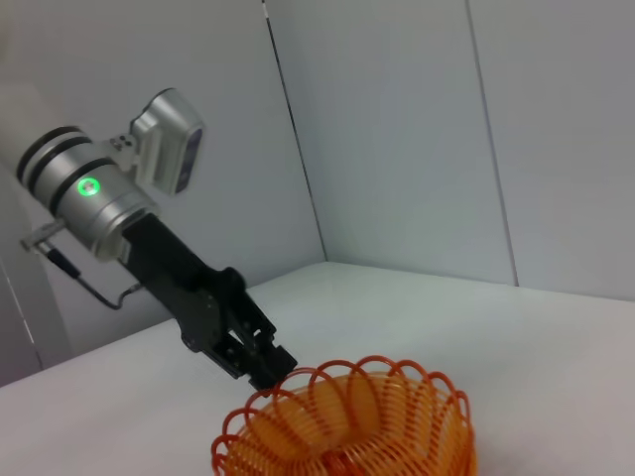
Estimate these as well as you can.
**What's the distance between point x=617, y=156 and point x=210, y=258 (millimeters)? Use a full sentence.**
The segment joining point x=617, y=156 and point x=210, y=258 has a length of 646 millimeters.

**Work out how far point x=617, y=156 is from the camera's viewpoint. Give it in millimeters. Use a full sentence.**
Seen from the camera, point x=617, y=156 lies at a depth of 524 millimeters.

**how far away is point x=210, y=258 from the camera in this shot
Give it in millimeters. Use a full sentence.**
The estimated depth of point x=210, y=258 from the camera is 986 millimeters.

